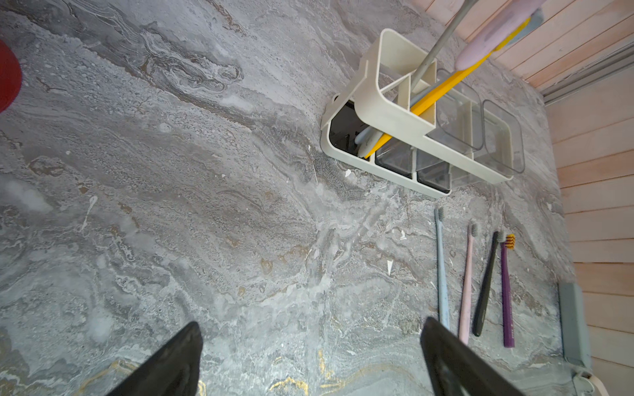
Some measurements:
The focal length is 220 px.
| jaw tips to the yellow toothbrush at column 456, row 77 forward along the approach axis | 15.6 centimeters. |
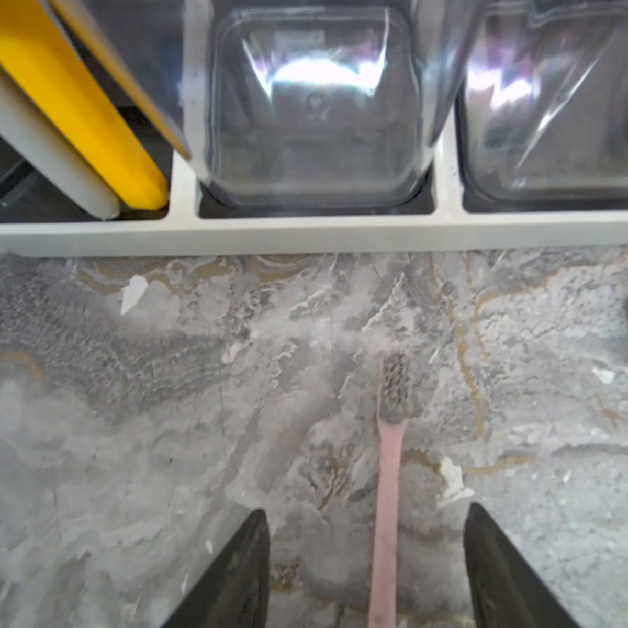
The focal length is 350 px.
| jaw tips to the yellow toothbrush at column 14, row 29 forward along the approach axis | 1.3 centimeters. |
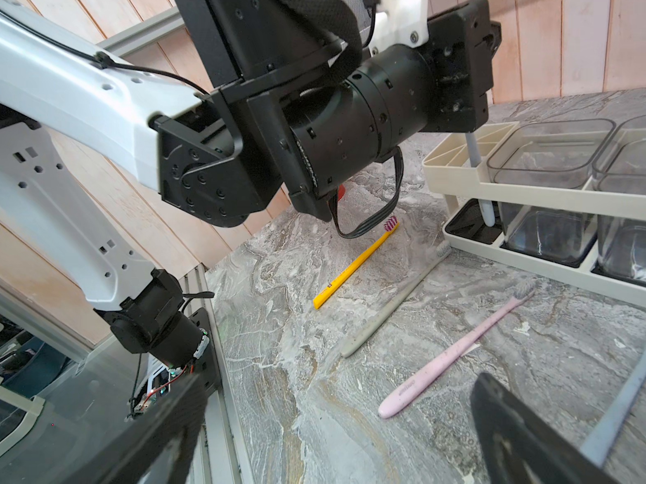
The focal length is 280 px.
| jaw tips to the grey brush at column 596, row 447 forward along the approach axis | 4.0 centimeters. |
